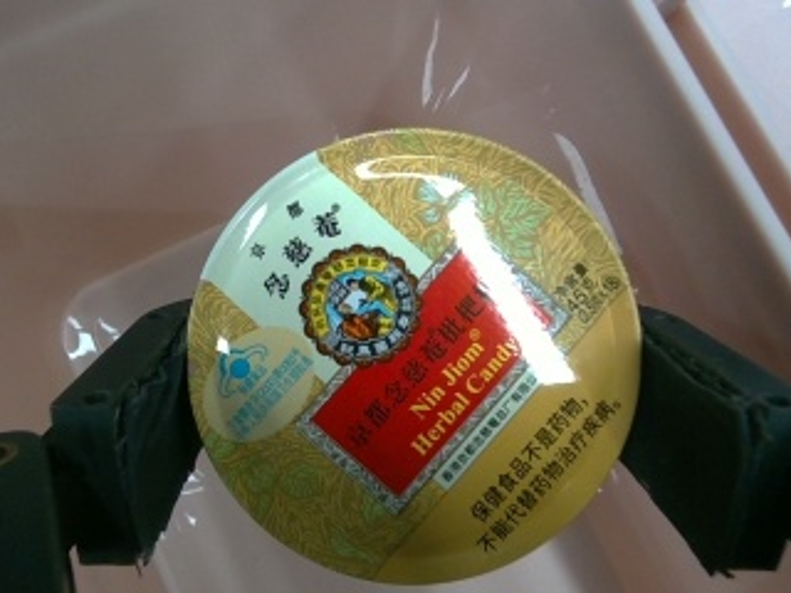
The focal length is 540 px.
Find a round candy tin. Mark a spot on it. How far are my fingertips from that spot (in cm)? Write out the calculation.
Where the fingertips would meet: pixel (397, 327), depth ≈ 11.2 cm
Round candy tin: pixel (416, 327), depth ≈ 7.7 cm
Forward = object depth - fingertip depth = 7.7 - 11.2 = -3.5 cm
Right of the fingertips ≈ 0.0 cm
Down from the fingertips ≈ -0.2 cm
Distance = sqrt(forward^2 + right^2 + down^2) = sqrt((-3.5)^2 + 0.0^2 + (-0.2)^2) = 3.5 cm
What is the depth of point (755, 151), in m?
0.121
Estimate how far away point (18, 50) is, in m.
0.093
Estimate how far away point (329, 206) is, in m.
0.077
